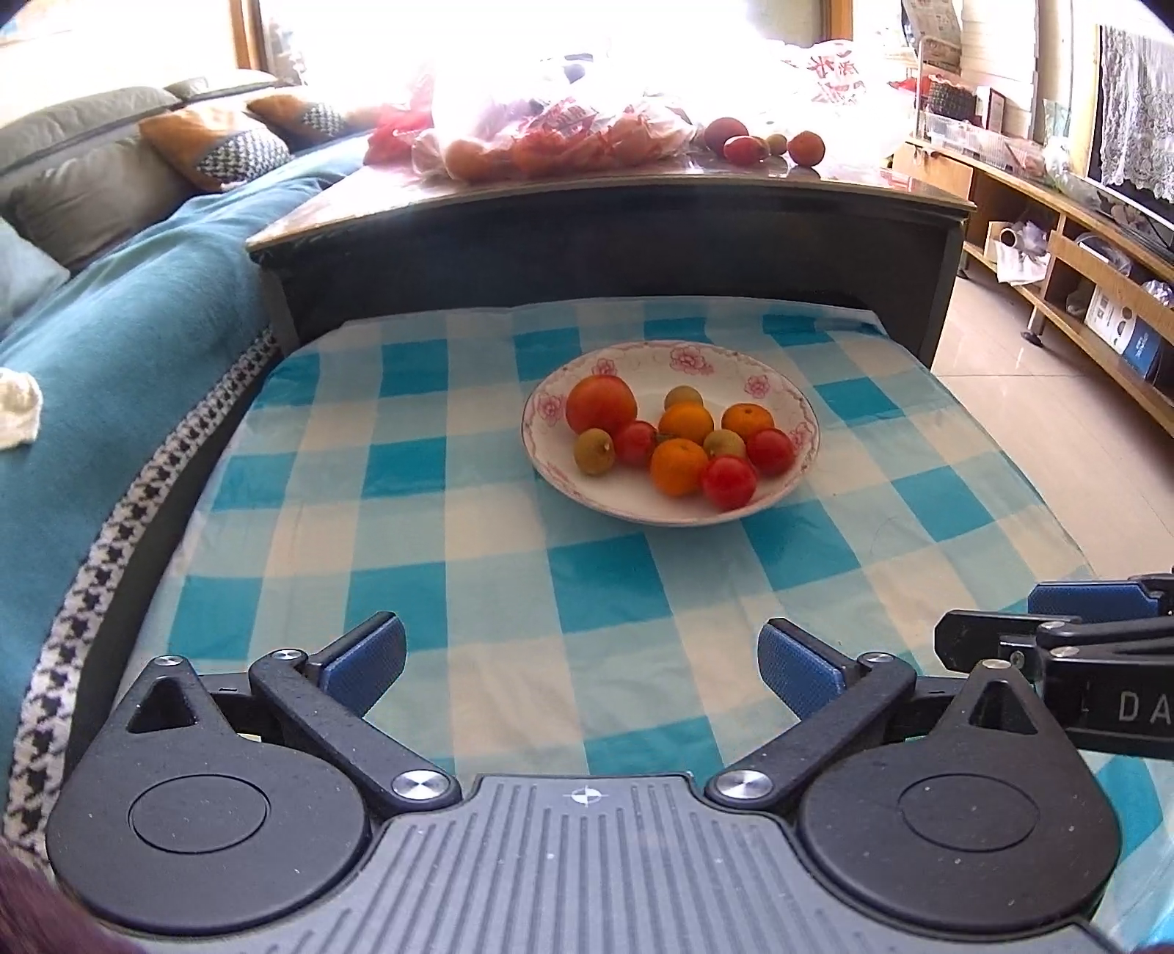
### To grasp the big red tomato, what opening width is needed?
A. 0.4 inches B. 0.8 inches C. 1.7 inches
C. 1.7 inches

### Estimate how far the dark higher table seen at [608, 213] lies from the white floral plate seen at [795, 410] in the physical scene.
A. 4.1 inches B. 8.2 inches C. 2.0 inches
B. 8.2 inches

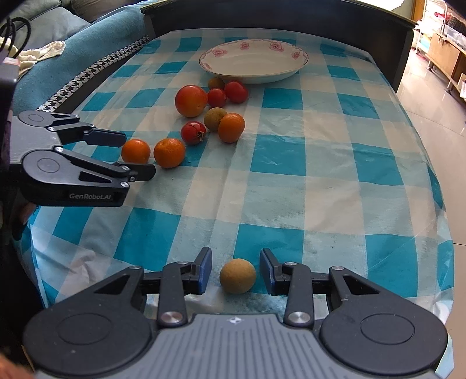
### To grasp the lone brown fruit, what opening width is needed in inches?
1.0 inches

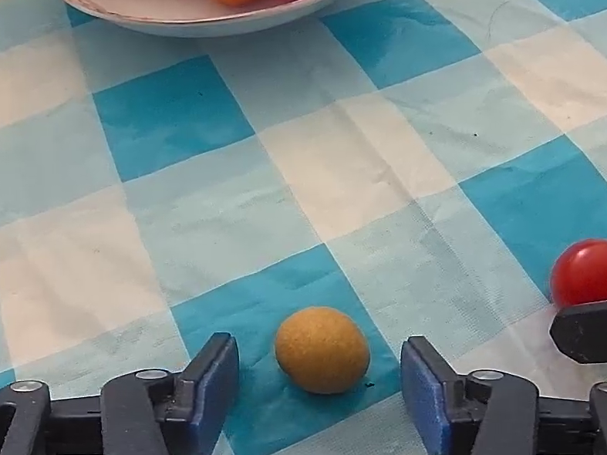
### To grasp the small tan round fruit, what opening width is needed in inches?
0.9 inches

